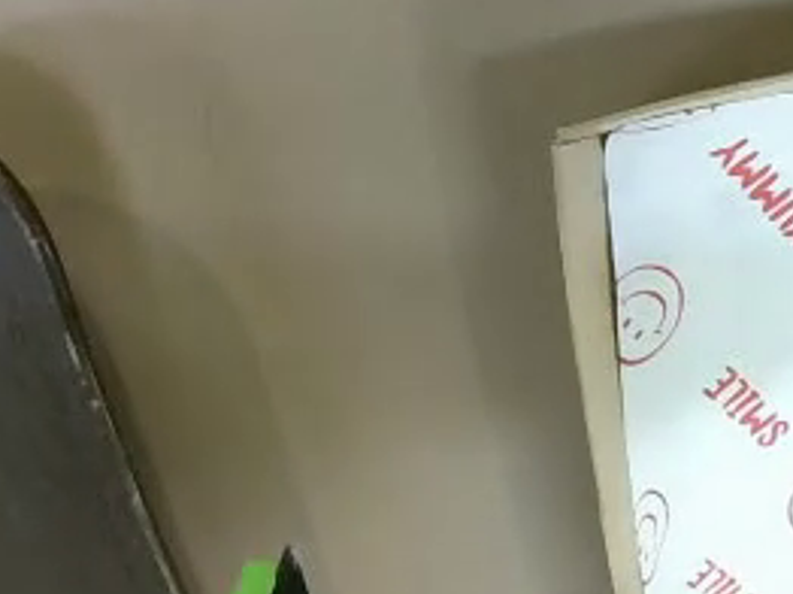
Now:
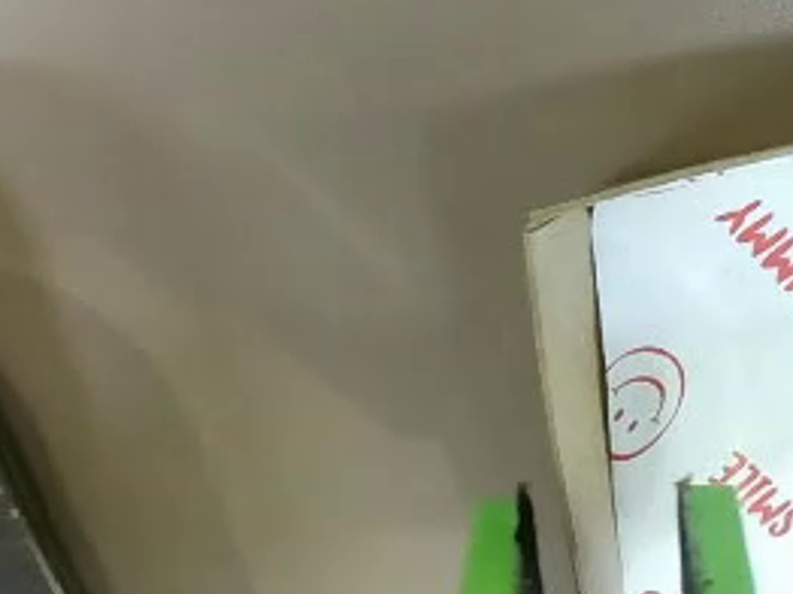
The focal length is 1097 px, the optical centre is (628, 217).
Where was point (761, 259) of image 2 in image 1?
[749, 191]
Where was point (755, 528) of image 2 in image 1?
[746, 438]
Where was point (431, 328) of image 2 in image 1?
[463, 247]
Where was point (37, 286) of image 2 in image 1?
[119, 209]
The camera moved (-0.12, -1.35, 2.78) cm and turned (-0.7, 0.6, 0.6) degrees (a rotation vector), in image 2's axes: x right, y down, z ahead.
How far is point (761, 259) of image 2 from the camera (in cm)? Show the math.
Match in image 1: (749, 191)
Lens distortion: small
With the camera's turn undone = (749, 191) rotated by (0.7, -0.6, -0.6) degrees = (737, 176)
Shift in y = 176 - 259 = -83 px
Pixels from centre = 176 - 217 = -41 px
Depth = (focal length · move down - pixels from centre · move ahead) / shift = (1097 · (-1.35) - (-41) · 2.78) / (-83) = (-1480.95 - (-113.98)) / (-83) = -1366.97 / (-83) = 16.5 cm
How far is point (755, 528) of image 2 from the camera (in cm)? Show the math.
Match in image 1: (746, 438)
Lens distortion: too large to triangulate
Estimated depth ≈ 18.1 cm
